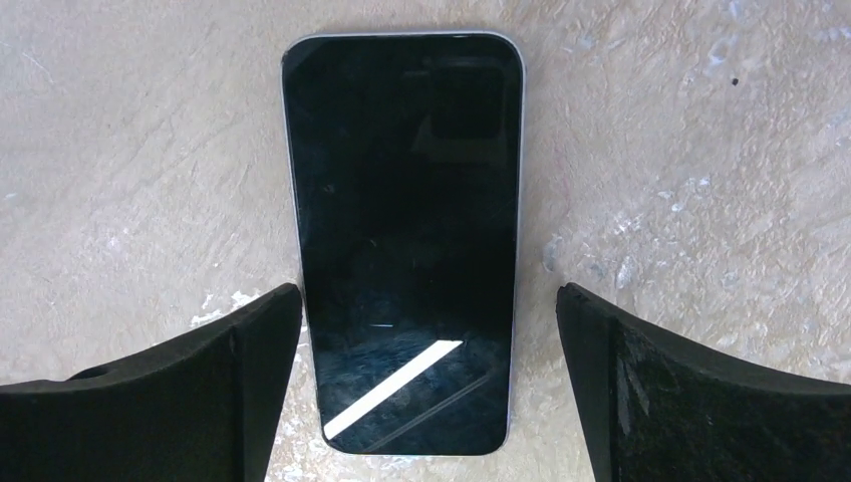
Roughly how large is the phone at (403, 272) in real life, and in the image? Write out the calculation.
Physical span ≈ 14.6 cm
Edge pixels: (403, 34), (403, 454)
Span in pixels = 454 - 34 = 420 px
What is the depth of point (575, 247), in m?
0.147
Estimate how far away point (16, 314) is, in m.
0.160
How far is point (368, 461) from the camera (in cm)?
17.5
